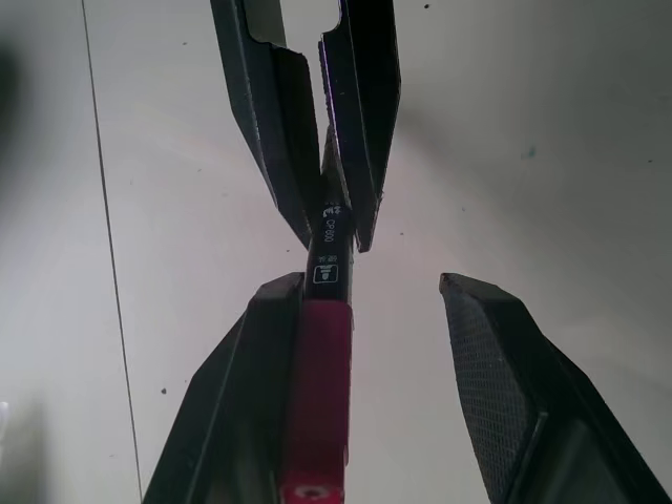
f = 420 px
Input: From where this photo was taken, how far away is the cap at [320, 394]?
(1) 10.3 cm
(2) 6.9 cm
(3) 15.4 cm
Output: (2) 6.9 cm
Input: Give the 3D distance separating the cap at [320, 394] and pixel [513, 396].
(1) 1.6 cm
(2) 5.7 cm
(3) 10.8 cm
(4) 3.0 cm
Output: (4) 3.0 cm
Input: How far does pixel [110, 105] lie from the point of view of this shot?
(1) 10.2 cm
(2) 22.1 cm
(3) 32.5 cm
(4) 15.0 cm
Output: (2) 22.1 cm
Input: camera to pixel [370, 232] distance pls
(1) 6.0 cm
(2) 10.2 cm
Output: (2) 10.2 cm
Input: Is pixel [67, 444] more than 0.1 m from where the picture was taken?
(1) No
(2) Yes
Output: (2) Yes
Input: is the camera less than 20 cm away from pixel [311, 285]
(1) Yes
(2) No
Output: (1) Yes
